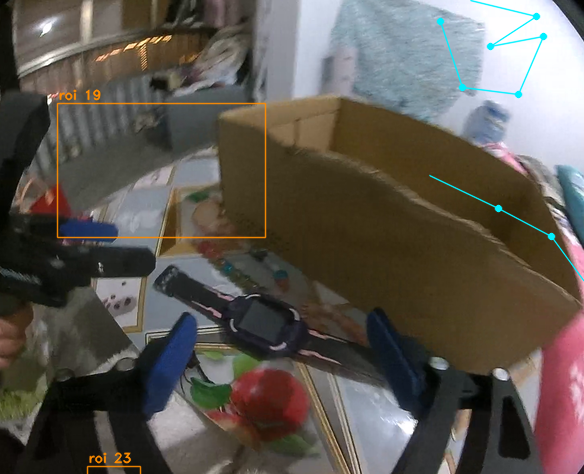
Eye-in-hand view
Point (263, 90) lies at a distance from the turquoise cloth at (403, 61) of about 1.255 m.
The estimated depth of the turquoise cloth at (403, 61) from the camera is 1.565 m.
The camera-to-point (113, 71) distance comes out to 1.487 m.
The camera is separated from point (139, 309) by 0.174 m.
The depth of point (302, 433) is 0.120 m.
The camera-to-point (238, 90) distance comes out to 1.449 m.
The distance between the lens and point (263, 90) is 1.847 m.
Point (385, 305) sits 0.173 m from the camera.
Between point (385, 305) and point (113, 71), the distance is 2.748 m.
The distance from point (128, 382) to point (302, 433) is 0.118 m.
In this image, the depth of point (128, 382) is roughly 0.056 m.
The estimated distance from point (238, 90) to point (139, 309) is 1.677 m.
